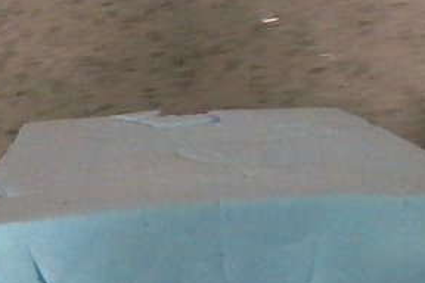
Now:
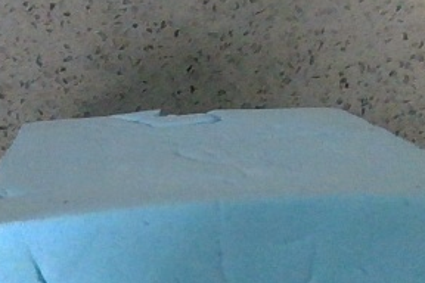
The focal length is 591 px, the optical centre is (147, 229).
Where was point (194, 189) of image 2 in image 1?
moved
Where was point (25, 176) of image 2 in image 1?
moved
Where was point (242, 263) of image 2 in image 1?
moved
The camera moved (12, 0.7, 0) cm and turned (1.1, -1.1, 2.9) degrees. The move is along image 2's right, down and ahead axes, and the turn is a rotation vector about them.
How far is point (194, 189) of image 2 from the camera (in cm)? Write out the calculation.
Same point in image 1: it moved, so can't triangulate
Depth by eye ≈ 6.4 cm
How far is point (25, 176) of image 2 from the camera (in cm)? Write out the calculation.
Same point in image 1: it moved, so can't triangulate
Depth by eye ≈ 7.3 cm
